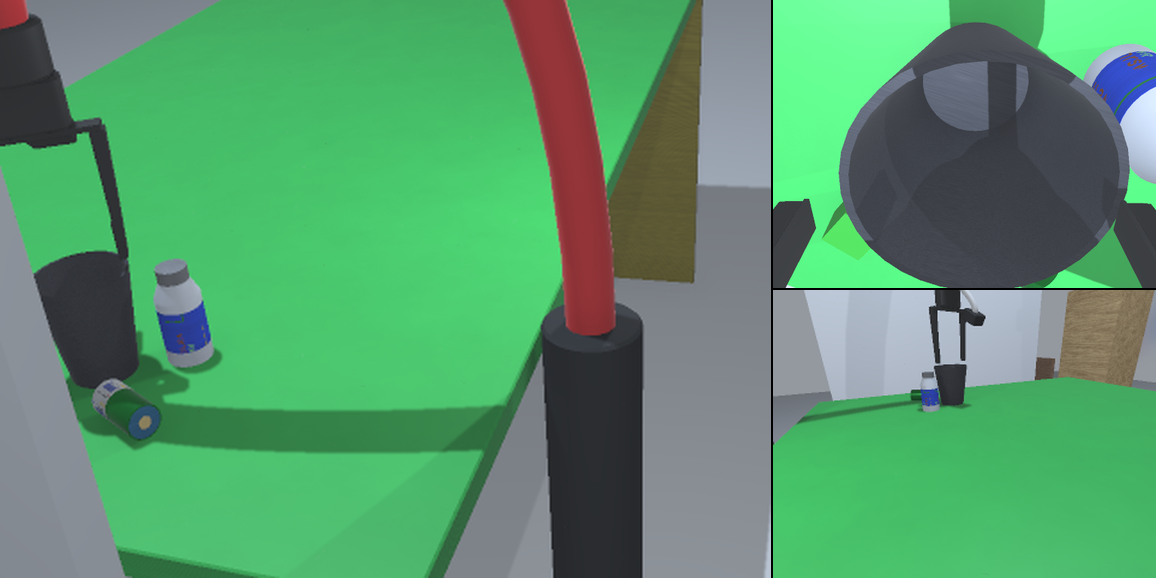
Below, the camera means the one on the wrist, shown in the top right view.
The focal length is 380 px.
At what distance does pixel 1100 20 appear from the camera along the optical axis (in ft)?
0.645

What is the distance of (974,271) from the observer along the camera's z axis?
14.6 cm

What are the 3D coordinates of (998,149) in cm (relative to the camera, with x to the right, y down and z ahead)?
(1.8, 0.3, 20.4)

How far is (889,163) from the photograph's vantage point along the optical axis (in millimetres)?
155

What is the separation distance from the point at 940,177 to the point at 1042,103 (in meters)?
0.061

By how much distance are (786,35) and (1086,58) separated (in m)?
0.159

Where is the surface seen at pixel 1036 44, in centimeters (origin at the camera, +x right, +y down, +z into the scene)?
(3.8, -5.3, 20.2)

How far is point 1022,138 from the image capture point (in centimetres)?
19.9

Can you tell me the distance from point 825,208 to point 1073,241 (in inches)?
7.00

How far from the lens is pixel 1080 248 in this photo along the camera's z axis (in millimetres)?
133

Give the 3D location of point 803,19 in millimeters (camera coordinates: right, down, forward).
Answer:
(-83, -64, 196)

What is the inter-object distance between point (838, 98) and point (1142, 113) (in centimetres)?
15.7

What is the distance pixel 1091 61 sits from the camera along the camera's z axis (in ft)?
0.678

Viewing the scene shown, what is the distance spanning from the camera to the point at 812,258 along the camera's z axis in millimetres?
277

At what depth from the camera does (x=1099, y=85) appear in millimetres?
190

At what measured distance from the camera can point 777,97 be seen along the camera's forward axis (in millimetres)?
217
